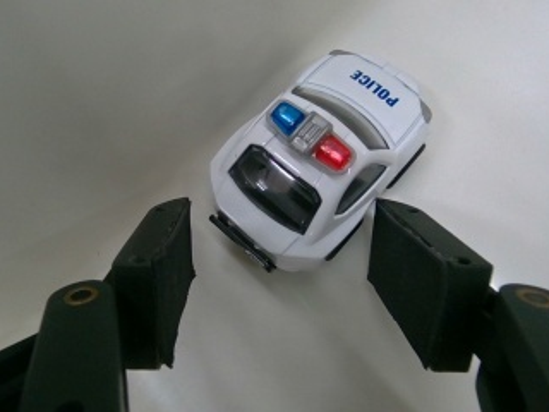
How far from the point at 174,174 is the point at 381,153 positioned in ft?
0.203

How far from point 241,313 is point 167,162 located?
0.051 m

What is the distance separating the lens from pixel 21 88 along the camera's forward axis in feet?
0.202

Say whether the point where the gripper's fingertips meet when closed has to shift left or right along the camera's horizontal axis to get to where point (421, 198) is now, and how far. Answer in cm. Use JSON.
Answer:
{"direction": "right", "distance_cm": 4.3}

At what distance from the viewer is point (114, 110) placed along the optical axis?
0.264 ft

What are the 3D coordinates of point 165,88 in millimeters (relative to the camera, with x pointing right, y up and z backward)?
(-26, 28, -87)

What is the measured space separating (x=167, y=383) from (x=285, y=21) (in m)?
0.113

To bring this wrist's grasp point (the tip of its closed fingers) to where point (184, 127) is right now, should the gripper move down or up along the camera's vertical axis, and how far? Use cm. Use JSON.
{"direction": "up", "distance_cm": 3.0}

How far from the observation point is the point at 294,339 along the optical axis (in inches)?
4.44

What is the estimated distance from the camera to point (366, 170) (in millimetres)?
88

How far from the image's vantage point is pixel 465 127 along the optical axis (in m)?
0.117

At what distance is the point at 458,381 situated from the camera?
10.5 centimetres

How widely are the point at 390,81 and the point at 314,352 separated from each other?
0.262 ft

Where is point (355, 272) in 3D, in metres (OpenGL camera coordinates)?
(0.024, -0.020, -0.114)

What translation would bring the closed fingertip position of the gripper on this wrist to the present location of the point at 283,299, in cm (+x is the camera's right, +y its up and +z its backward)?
(0.2, -2.0, -0.2)

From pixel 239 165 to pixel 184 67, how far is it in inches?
1.04

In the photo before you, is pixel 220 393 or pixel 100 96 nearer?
pixel 100 96

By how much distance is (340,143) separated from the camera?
8.1cm

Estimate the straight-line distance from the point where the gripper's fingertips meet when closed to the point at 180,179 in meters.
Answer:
0.036

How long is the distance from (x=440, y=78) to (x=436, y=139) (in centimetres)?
2.0

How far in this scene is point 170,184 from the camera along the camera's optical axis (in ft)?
0.382

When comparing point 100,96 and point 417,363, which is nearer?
point 100,96

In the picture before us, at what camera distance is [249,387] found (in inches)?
4.40

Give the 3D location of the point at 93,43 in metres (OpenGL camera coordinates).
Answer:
(-0.033, 0.030, -0.066)
